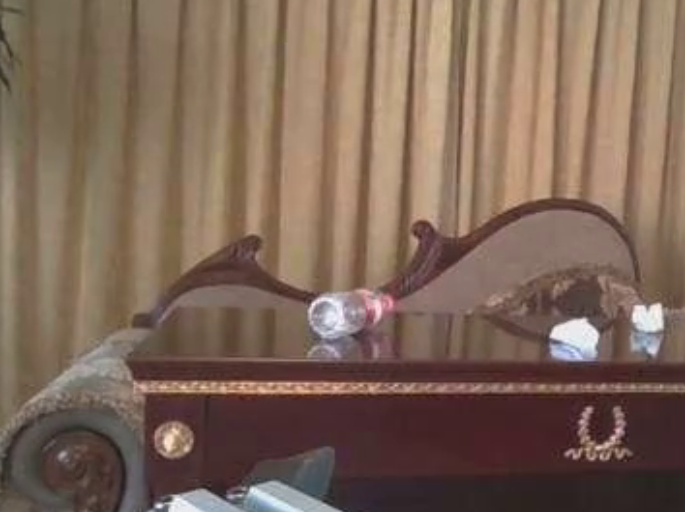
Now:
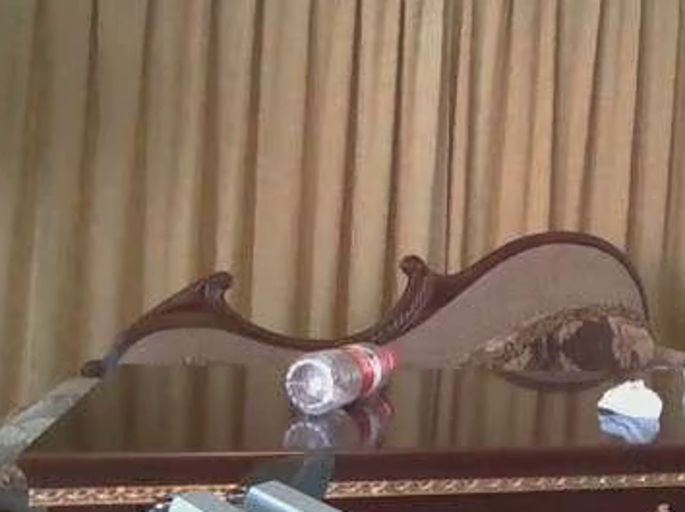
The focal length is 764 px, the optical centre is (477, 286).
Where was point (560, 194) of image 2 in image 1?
[562, 163]
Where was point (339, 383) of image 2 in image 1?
[348, 316]
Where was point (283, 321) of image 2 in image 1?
[308, 280]
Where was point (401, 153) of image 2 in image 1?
[414, 127]
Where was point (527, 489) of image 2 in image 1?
[484, 392]
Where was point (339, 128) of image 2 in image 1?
[357, 104]
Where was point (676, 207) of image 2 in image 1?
[673, 176]
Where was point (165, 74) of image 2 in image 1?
[199, 56]
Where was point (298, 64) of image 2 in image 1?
[319, 45]
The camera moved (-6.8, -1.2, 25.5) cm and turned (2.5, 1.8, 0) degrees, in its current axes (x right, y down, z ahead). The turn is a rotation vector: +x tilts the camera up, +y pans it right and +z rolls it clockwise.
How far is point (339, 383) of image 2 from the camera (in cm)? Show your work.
In image 1: (348, 316)
Lens distortion: small
Corrected for the turn = (348, 316) rotated by (-2.5, -1.8, 0) degrees = (323, 350)
Parallax in y = 350 - 383 = -33 px
Pixels from centre = 350 - 286 = 64 px
Depth = (focal length × move down - pixels from centre × move ahead) / parallax = (764 × (-1.2) - 64 × 25.5) / (-33) = (-916.8 - 1632) / (-33) = -2548.8 / (-33) = 77.2 cm
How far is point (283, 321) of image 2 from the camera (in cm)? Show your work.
In image 1: (308, 280)
Lens distortion: small
Corrected for the turn = (308, 280) rotated by (-2.5, -1.8, 0) degrees = (283, 313)
Parallax in y = 313 - 321 = -8 px, too small to triangulate
Estimated depth ≈ 271.3 cm
